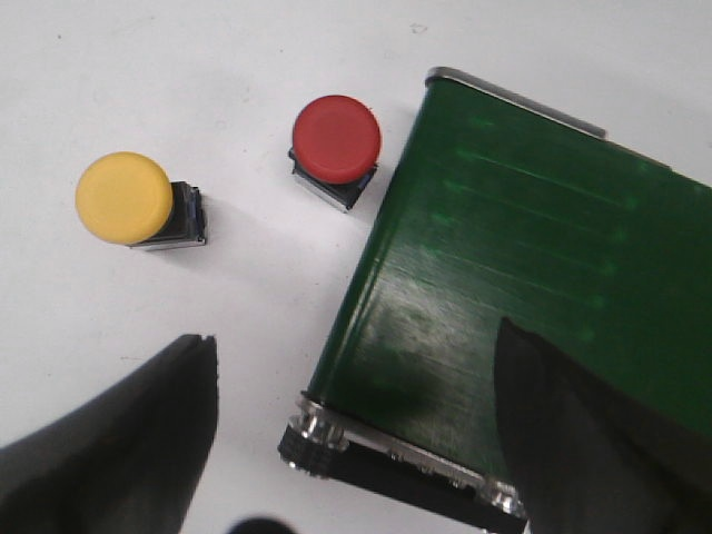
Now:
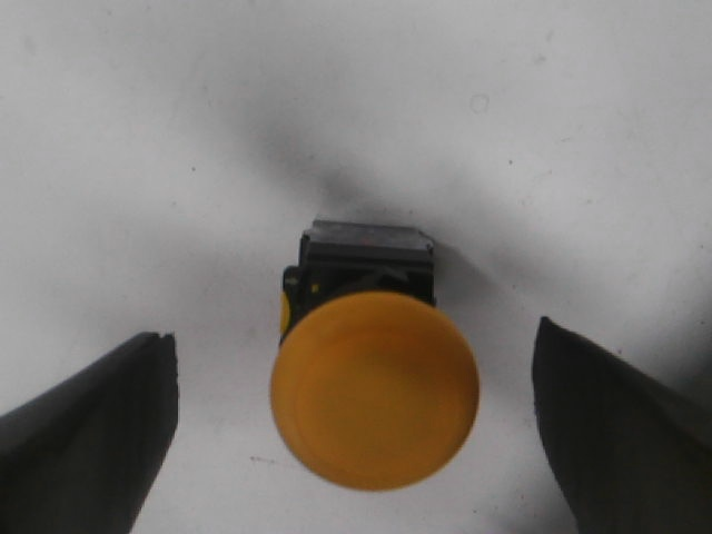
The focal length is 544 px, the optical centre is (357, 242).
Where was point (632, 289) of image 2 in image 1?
[332, 206]
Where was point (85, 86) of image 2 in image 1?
[12, 149]
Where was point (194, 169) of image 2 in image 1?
[71, 182]
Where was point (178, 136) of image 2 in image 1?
[62, 166]
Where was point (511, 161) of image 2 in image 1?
[245, 148]
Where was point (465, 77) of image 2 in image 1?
[211, 111]
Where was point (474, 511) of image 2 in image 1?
[276, 372]
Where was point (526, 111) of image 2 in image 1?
[247, 122]
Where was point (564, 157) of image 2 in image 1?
[273, 142]
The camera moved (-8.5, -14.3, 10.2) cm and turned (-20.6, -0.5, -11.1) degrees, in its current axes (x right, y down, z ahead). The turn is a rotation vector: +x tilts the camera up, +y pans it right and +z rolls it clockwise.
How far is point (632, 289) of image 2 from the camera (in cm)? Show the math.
Match in image 1: (332, 206)
Lens distortion: small
Corrected for the turn = (332, 206) rotated by (20.6, 0.5, 11.1) degrees = (363, -8)
Parallax in y = -8 - 289 = -297 px
Pixels from centre = -8 - 242 = -250 px
Depth = (focal length * move down - pixels from centre * move ahead) / parallax = (544 * (-14.3) - (-250) * 10.2) / (-297) = (-7779.2 - (-2550)) / (-297) = -5229.2 / (-297) = 17.6 cm
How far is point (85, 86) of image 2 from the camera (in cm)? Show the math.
Match in image 1: (12, 149)
Lens distortion: small
Corrected for the turn = (12, 149) rotated by (20.6, 0.5, 11.1) degrees = (11, -154)
Parallax in y = -154 - 86 = -240 px
Pixels from centre = -154 - 242 = -396 px
Depth = (focal length * move down - pixels from centre * move ahead) / parallax = (544 * (-14.3) - (-396) * 10.2) / (-240) = (-7779.2 - (-4039.2)) / (-240) = -3740 / (-240) = 15.6 cm
